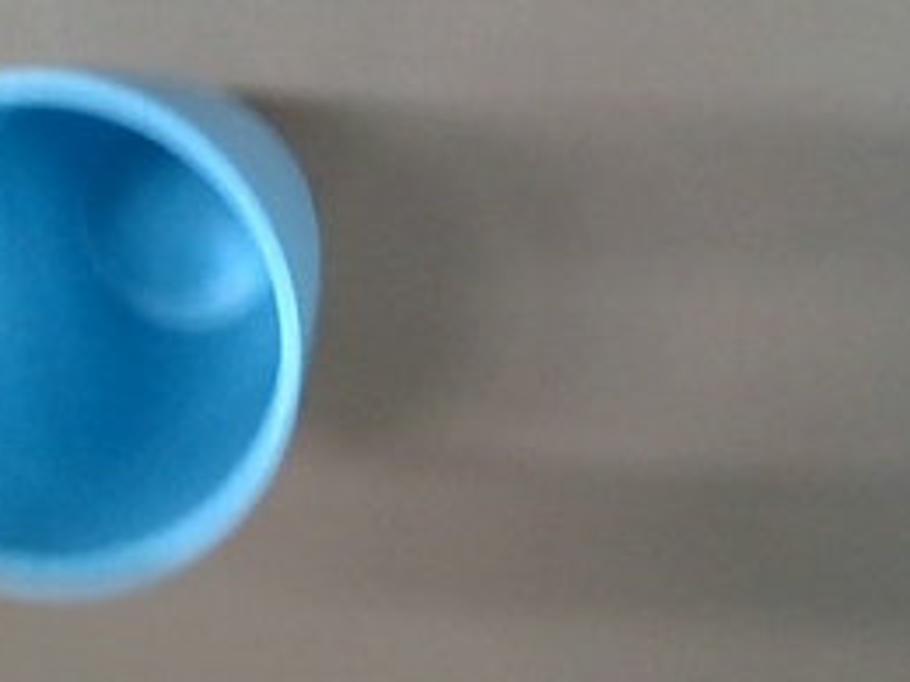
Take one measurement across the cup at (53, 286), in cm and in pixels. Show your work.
Real span: about 8.3 cm
Edge pixels: (9, 597), (84, 74)
Apparent span = sqrt((84 - 9)^2 + (597 - 74)^2) = 528 px
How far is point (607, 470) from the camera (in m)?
0.310
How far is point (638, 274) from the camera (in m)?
0.300
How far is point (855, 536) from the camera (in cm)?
30.9
